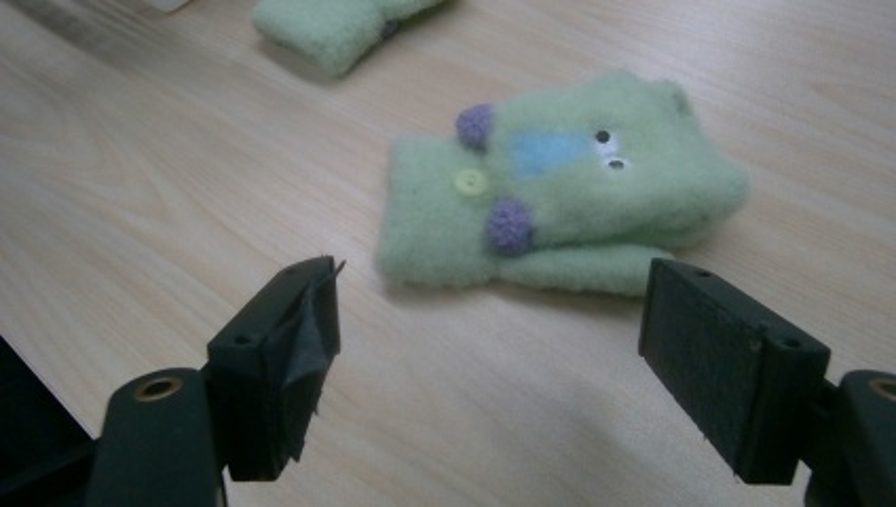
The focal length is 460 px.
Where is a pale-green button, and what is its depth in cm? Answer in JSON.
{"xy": [472, 180], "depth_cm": 15.0}
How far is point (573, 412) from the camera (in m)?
0.13
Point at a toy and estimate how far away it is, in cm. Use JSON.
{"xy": [580, 182], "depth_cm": 13.5}
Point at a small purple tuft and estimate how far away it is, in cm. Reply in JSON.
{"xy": [508, 227], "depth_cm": 13.6}
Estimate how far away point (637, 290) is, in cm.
13.4
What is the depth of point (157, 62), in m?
0.22
